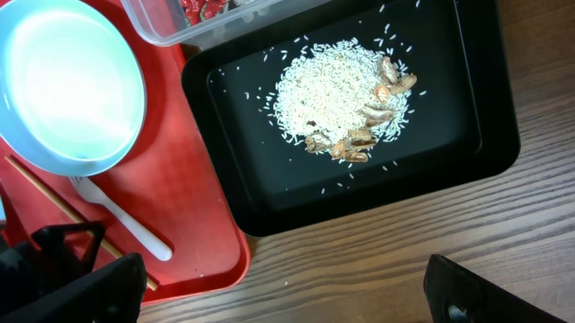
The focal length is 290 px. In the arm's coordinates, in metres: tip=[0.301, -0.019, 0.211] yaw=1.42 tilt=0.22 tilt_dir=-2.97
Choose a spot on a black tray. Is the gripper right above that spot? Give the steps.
Black tray: at (455, 147)
Going straight down, the gripper lands at: (300, 149)
Gap right in the picture ≈ 0.155 m
Gap up in the picture ≈ 0.005 m
Picture right, in the arm's axes = (cos(yaw), sin(yaw)) = (cos(1.42), sin(1.42)) = (0.150, 0.989)
Picture up, in the arm's axes = (-sin(yaw), cos(yaw)) = (-0.989, 0.150)
Move = gap right × picture right + gap up × picture up = 0.155 × (0.150, 0.989) + 0.005 × (-0.989, 0.150) = (0.018, 0.154) m
Goal = tip + move = (0.301, -0.019) + (0.018, 0.154) = (0.319, 0.135) m
Distance to move = √(0.018² + 0.154²) = 0.155 m
Lined up (within 0.02 m)? 0.155 ≥ 0.02, so no
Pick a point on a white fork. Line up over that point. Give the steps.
White fork: at (92, 194)
Going straight down, the gripper lands at: (300, 149)
Gap right in the picture ≈ -0.243 m
Gap up in the picture ≈ -0.057 m
Picture right, in the arm's axes = (cos(yaw), sin(yaw)) = (cos(1.42), sin(1.42)) = (0.150, 0.989)
Picture up, in the arm's axes = (-sin(yaw), cos(yaw)) = (-0.989, 0.150)
Move = gap right × picture right + gap up × picture up = -0.243 × (0.150, 0.989) + (-0.057) × (-0.989, 0.150) = (0.020, -0.249) m
Goal = tip + move = (0.301, -0.019) + (0.020, -0.249) = (0.321, -0.268) m
Distance to move = √(0.020² + (-0.249)²) = 0.250 m
Lined up already (within 0.02 m)? 0.250 ≥ 0.02, so no
